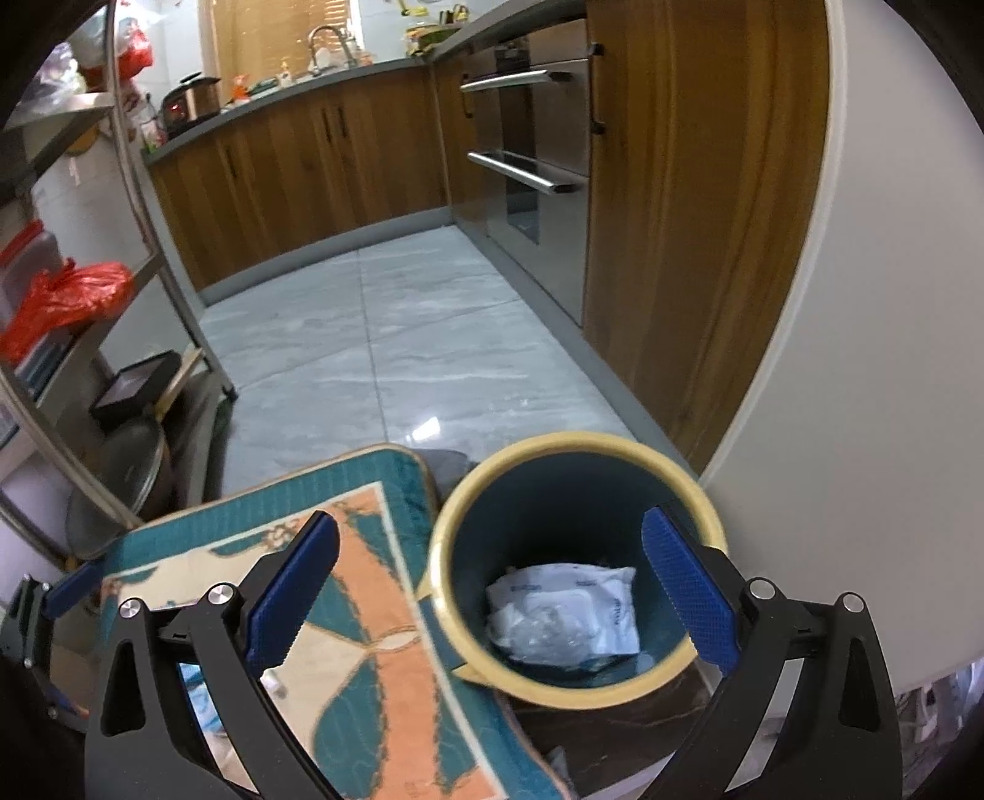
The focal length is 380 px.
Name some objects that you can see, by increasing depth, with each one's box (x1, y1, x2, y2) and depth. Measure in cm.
- white plastic packaging: [486, 564, 640, 671], 37.8 cm
- trash bin: [418, 431, 726, 710], 41.2 cm
- stainless steel oven: [461, 20, 590, 324], 55.5 cm
- wooden cabinet: [150, 67, 446, 289], 111.1 cm
- wooden cabinet: [433, 57, 486, 234], 113.7 cm

